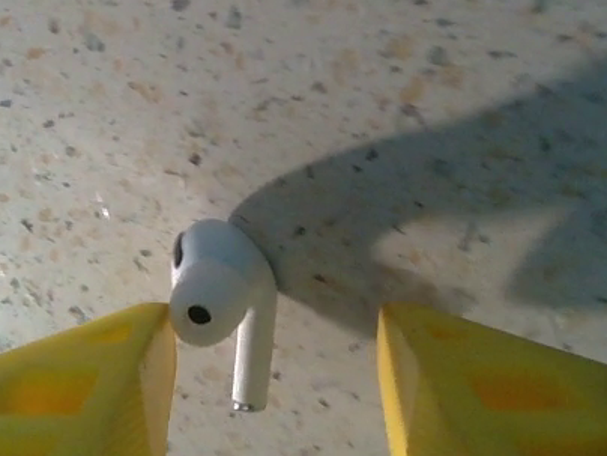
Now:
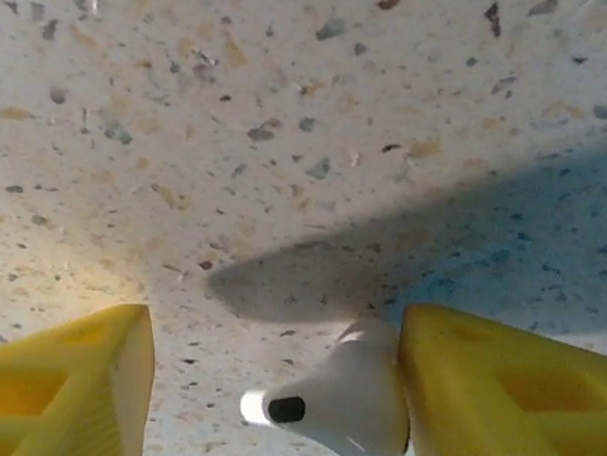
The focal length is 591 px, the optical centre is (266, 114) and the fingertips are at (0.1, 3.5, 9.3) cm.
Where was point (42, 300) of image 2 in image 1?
[94, 247]
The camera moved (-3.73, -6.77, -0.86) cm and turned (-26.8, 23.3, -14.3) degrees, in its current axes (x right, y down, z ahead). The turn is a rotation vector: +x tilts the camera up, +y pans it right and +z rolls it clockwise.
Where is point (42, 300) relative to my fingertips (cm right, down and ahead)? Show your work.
In image 1: (94, 247)
Lens distortion: small
With the camera's turn undone = (94, 247) rotated by (26.8, -23.3, 14.3) degrees = (-231, -137)
Parallax in y = -137 - 300 = -437 px
Pixels from centre = -137 - 114 = -251 px
Depth = (focal length * move down - pixels from centre * move ahead) / parallax = (591 * (-6.77) - (-251) * (-0.86)) / (-437) = (-4001.07 - 215.86) / (-437) = -4216.93 / (-437) = 9.6 cm
Right of the camera = (x - centre x) * depth / focal length = (42 - 266) * 9.6 / 591 = -3.6 cm
Down from the camera = (y - centre y) * depth / focal length = (300 - 114) * 9.6 / 591 = 3.0 cm
From the fingertips = (right, down, depth) - fingertips = (-3.6, 3.0, 9.6) - (0.1, 3.5, 9.3) = (-3.7, -0.5, 0.3) cm
If I closed now, would that point be between the fingertips? maybe
